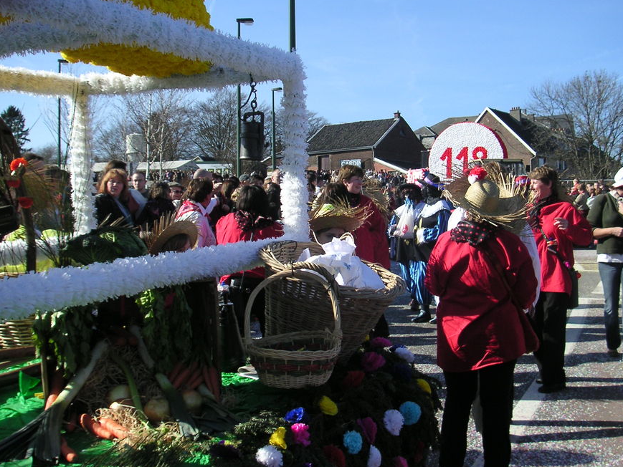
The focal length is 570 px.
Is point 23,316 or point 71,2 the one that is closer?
point 23,316

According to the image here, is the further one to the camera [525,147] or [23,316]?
[525,147]

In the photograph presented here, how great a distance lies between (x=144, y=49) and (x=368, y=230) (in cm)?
339

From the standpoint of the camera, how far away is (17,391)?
250 cm

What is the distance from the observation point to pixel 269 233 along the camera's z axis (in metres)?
4.75

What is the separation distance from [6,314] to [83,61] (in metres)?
1.86

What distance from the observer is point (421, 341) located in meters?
6.70

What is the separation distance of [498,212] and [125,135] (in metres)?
3.40

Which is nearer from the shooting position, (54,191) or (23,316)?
(23,316)

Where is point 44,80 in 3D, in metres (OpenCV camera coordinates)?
(-1.68, -0.97, 3.66)

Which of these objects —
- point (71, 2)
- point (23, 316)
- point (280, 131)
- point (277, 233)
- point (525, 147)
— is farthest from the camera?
point (525, 147)

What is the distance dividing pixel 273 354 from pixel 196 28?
1.53 m

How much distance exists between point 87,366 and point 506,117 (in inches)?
2104

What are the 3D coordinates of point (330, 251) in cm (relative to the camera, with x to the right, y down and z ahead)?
(10, 9, 280)

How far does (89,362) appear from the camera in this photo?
2276 mm

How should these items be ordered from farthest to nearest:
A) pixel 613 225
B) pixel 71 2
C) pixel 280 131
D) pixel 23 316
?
pixel 613 225 > pixel 280 131 > pixel 71 2 > pixel 23 316

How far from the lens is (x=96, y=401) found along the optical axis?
2275mm

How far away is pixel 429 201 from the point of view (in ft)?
24.8

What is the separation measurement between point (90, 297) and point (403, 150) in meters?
54.4

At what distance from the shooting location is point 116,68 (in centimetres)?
325

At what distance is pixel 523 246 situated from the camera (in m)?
3.36

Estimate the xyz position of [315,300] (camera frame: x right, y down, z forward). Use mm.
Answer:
(17, 296, 2514)

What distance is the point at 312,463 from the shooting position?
6.89ft
